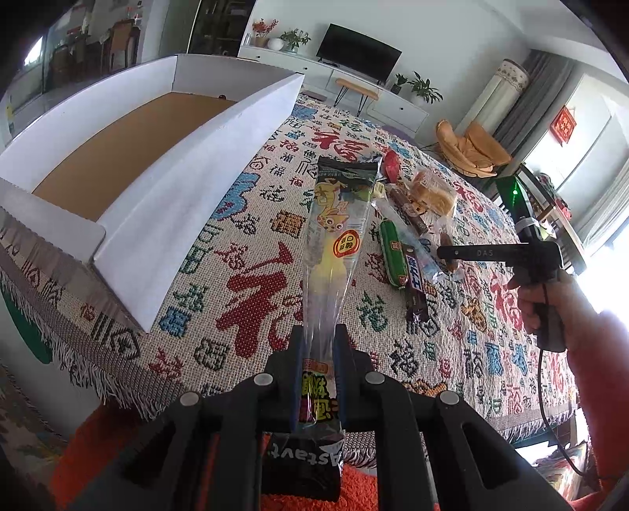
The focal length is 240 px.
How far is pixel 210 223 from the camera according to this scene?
22.4 centimetres

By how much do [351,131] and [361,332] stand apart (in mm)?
483

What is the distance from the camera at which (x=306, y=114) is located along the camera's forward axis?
47.3cm

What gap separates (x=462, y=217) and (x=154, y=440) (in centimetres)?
57.7

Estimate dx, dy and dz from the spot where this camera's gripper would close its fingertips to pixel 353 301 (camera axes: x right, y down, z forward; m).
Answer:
(0.035, -0.004, 0.103)

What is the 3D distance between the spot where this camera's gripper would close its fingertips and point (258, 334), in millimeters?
73

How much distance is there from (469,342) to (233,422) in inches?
12.10

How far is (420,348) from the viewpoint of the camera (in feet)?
0.76

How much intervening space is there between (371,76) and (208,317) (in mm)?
3098

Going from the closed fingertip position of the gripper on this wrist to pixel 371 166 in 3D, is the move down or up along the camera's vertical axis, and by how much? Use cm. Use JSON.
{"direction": "up", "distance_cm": 9.2}

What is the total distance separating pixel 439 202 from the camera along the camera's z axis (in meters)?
0.37

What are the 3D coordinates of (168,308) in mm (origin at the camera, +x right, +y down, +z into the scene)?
(-120, 31, 166)

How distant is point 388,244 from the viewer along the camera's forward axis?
274 mm

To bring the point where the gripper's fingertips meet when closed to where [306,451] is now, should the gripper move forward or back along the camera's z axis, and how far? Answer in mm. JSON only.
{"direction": "back", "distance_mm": 65}

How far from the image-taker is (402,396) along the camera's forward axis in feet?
0.21

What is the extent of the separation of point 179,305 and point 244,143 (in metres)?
0.18

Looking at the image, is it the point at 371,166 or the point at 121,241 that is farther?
the point at 371,166

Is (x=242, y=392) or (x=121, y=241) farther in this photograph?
(x=121, y=241)

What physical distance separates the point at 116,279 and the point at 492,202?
0.96 metres

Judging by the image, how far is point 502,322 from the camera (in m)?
0.31

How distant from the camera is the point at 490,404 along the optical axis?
0.22m

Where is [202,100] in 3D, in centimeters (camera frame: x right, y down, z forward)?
(-23.8, -34.8, 36.5)

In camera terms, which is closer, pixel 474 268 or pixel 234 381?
pixel 234 381

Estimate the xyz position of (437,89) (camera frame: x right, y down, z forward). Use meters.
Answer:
(1.424, -2.156, 2.013)

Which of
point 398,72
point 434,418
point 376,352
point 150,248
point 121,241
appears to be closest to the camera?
point 434,418

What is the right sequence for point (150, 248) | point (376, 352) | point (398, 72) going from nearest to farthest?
point (150, 248) < point (376, 352) < point (398, 72)

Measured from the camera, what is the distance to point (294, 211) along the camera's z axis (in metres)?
0.28
